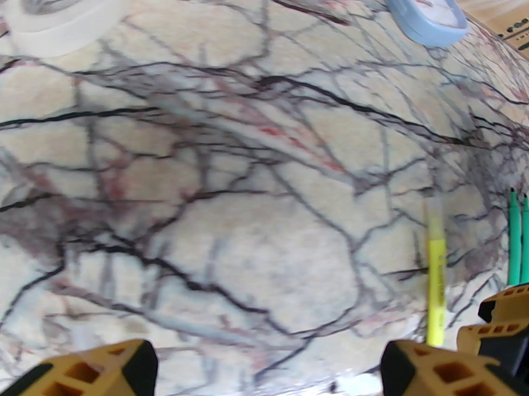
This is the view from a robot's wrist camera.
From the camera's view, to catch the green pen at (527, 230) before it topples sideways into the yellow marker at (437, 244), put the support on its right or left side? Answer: left
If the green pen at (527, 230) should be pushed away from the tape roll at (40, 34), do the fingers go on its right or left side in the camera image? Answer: left
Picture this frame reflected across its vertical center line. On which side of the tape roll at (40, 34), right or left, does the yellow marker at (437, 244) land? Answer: left
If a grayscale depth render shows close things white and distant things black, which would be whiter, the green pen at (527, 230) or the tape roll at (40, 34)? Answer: the tape roll
